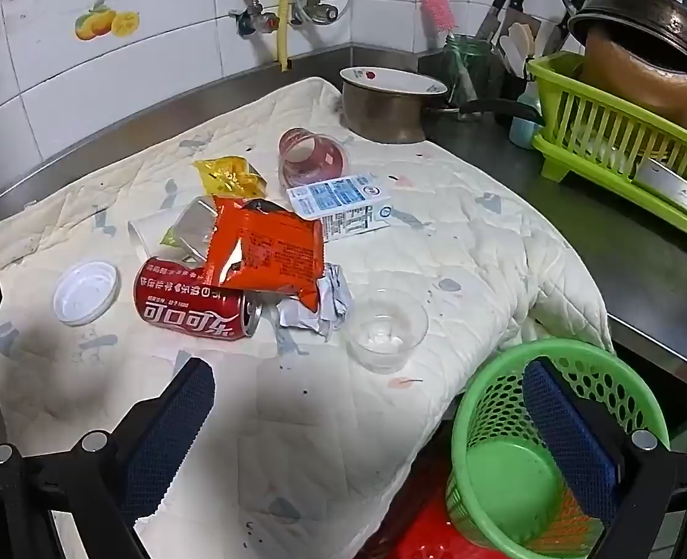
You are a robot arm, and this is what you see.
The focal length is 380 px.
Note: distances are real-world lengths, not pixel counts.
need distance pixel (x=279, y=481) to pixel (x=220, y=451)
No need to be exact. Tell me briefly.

Pixel (x=279, y=481) and pixel (x=220, y=451) are 5 centimeters apart.

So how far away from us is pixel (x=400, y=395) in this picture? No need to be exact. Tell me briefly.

The range from the camera to pixel (x=400, y=395) is 30 centimeters.

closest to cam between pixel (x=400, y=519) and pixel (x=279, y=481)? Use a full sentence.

Of the two, pixel (x=400, y=519) and pixel (x=279, y=481), the one nearest the camera is pixel (x=279, y=481).

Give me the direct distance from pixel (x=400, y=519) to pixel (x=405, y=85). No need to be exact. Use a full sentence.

A string stretched from pixel (x=400, y=519) to pixel (x=405, y=85) would measure 78 centimeters.

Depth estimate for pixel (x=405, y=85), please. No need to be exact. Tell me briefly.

Pixel (x=405, y=85) is at a depth of 64 centimeters.

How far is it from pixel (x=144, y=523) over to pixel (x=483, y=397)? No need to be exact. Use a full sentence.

Taking depth into account, pixel (x=144, y=523) and pixel (x=483, y=397) are 36 centimeters apart.

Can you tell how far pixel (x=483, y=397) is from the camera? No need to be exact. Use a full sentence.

In this image, the depth of pixel (x=483, y=397) is roughly 39 centimeters.

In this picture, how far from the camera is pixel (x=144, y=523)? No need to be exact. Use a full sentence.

In this image, the depth of pixel (x=144, y=523) is roughly 22 centimeters.

